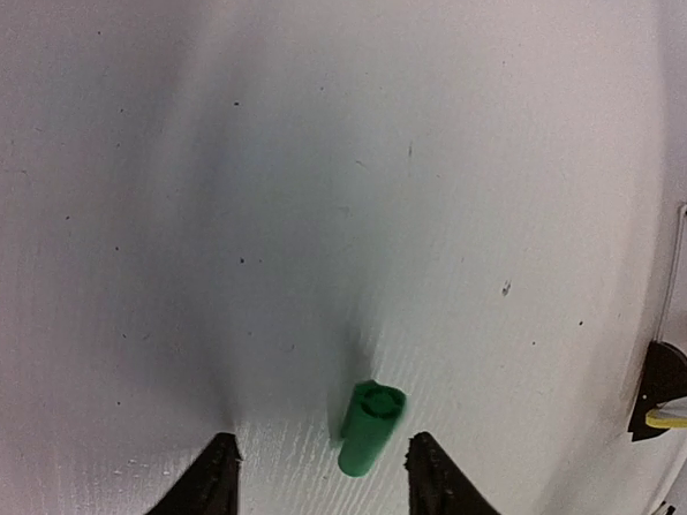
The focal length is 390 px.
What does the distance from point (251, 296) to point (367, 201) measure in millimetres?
39

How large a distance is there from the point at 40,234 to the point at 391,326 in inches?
3.82

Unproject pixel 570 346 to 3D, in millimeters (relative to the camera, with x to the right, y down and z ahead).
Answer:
(107, 42, 161)

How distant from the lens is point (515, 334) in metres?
0.14

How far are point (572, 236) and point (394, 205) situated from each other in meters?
0.09

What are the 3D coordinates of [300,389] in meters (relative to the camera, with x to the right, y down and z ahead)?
(-0.012, 0.037, 0.106)

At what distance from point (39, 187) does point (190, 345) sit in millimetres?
53

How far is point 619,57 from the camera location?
148mm

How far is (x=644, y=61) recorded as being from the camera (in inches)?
6.34

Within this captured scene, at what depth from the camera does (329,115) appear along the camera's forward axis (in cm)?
9.5

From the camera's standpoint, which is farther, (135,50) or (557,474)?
(557,474)

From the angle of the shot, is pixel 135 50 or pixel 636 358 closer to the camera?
pixel 135 50

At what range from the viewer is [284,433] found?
10.7 cm

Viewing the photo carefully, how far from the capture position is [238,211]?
9.0cm

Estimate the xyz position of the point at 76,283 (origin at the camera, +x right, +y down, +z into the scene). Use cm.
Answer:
(-6.2, 0.7, 7.7)

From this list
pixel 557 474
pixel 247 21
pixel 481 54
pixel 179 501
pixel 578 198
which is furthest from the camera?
pixel 557 474

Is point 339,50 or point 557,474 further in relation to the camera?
point 557,474

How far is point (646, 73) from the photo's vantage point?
0.16m

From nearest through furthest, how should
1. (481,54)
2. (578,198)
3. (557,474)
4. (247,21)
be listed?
1. (247,21)
2. (481,54)
3. (578,198)
4. (557,474)

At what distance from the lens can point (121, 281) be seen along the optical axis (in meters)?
0.08

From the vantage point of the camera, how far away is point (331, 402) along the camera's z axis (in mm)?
111

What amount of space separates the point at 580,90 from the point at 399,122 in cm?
9.7
